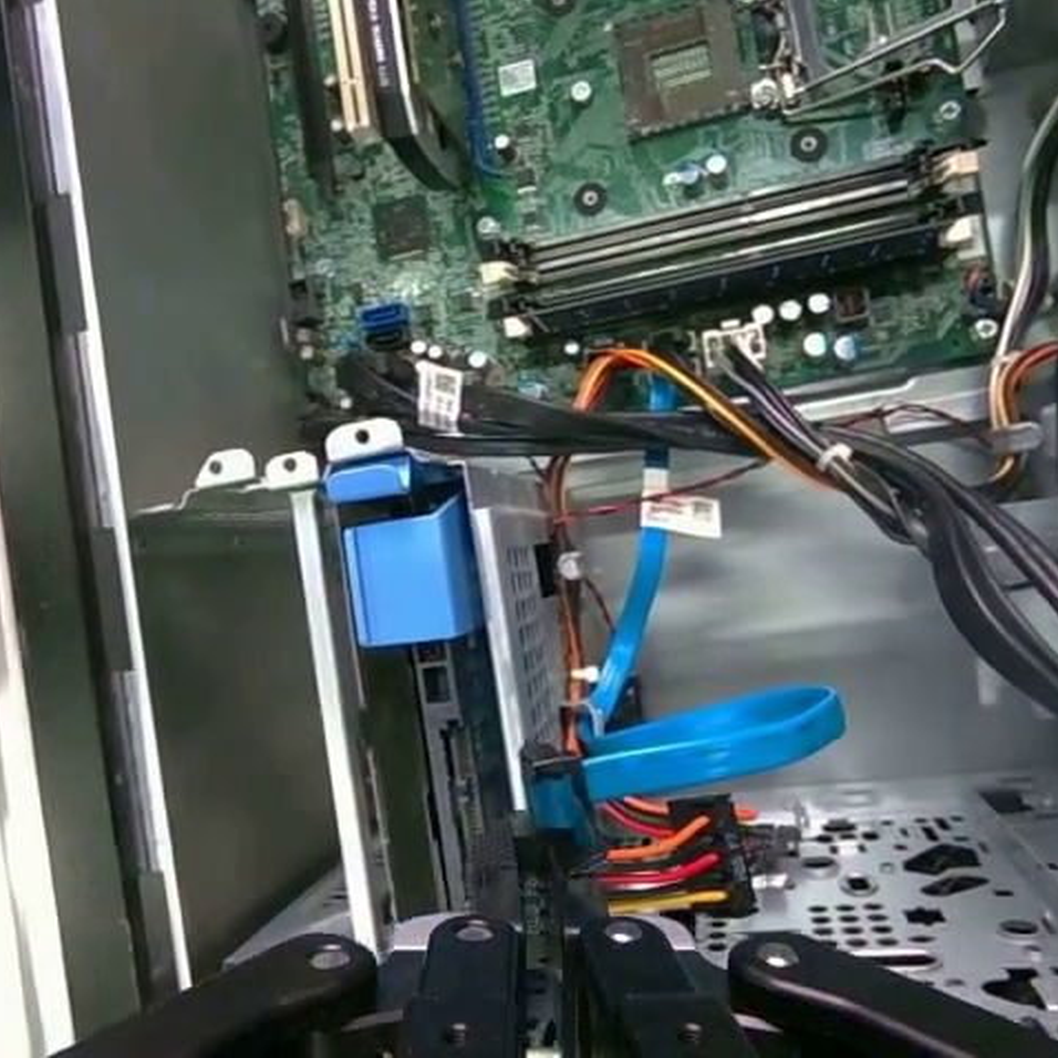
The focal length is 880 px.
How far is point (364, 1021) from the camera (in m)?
0.103
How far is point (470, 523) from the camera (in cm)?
19.9
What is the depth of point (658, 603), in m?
0.329
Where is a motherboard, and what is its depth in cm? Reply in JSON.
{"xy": [534, 182], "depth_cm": 32.2}
